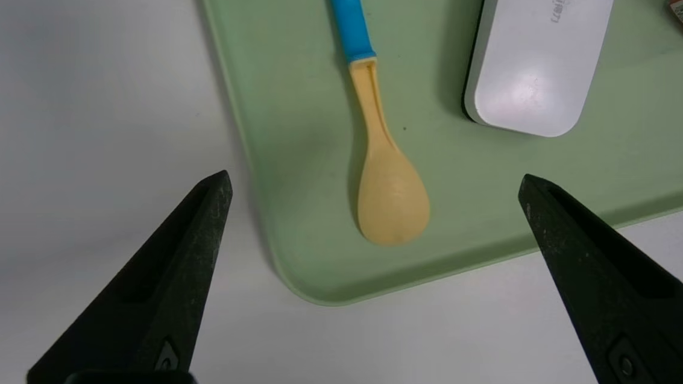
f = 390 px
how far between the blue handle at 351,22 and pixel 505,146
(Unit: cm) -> 11.4 centimetres
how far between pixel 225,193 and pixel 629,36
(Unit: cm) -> 25.4 centimetres
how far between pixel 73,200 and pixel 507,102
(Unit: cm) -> 23.3 centimetres
